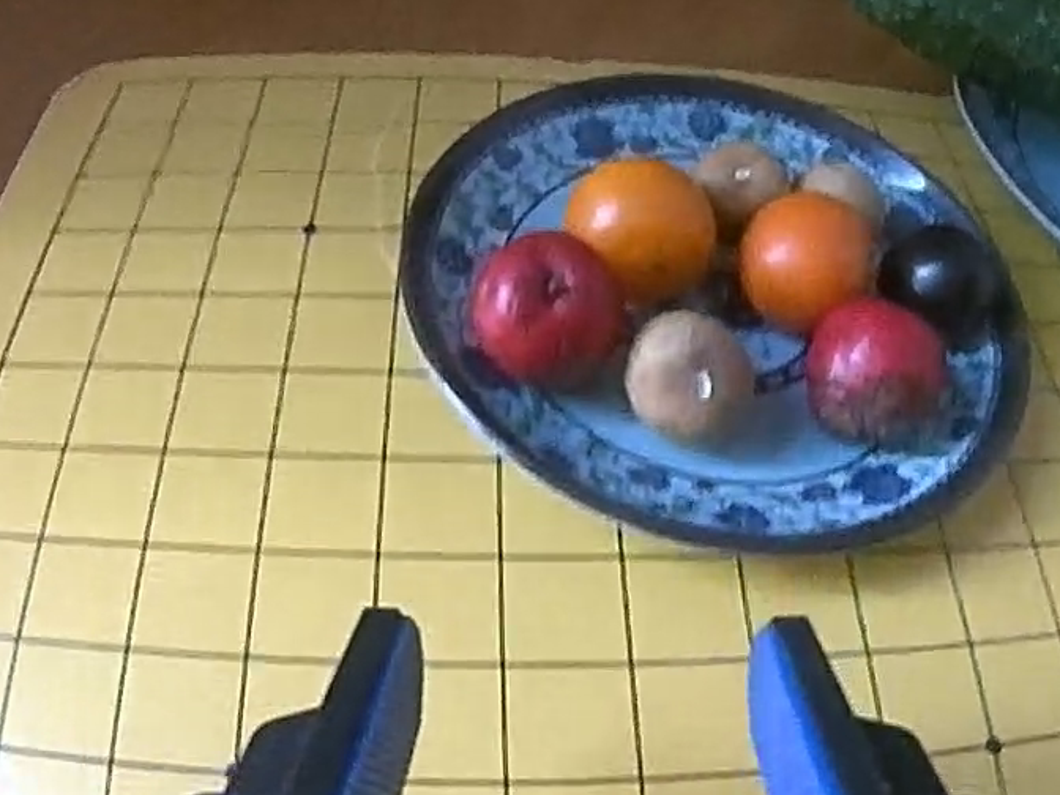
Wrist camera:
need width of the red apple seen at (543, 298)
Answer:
about 0.030 meters
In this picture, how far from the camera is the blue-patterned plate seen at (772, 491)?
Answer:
about 0.192 meters
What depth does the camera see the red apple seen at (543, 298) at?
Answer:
about 0.180 meters
